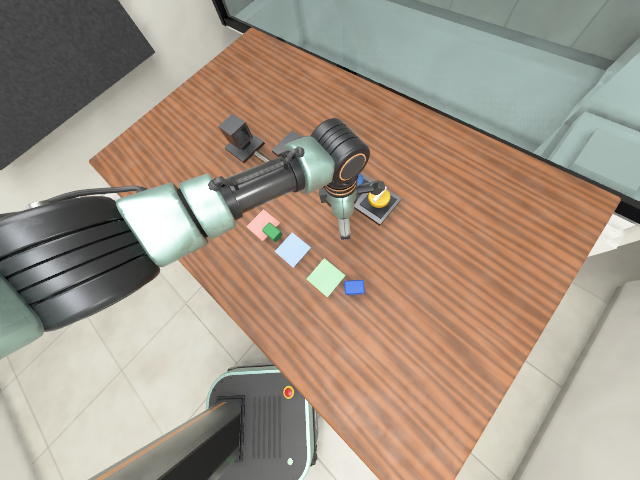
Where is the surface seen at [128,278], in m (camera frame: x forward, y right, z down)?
(0.204, -0.167, 0.034)

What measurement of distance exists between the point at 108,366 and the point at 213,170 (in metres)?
1.500

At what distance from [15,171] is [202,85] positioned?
55.59 inches

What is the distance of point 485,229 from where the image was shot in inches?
21.69

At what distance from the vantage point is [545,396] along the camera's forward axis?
1.091m

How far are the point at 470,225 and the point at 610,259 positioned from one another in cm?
138.4

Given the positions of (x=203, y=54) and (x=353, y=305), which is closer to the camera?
(x=353, y=305)

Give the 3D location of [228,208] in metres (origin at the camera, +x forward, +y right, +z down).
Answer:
(0.261, -0.102, -0.035)

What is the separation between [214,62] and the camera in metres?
0.890

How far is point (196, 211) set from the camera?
0.246 meters

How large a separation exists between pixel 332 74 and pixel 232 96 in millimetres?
352

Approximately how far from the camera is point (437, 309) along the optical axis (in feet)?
1.660

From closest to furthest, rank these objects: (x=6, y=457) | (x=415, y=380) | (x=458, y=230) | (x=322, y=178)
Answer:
(x=322, y=178)
(x=415, y=380)
(x=458, y=230)
(x=6, y=457)

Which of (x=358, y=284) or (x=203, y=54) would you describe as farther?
(x=203, y=54)

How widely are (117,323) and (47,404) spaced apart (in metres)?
0.541

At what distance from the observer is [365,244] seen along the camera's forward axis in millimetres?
575

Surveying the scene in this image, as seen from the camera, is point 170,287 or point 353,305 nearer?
point 353,305

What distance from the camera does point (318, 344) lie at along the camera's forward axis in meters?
0.512

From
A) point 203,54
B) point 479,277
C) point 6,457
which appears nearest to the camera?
point 479,277

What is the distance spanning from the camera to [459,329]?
1.601 feet

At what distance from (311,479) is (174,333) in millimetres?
1051

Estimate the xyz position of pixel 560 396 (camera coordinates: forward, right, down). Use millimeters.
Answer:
(1071, 1099, 715)

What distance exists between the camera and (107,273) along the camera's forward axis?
0.635 feet
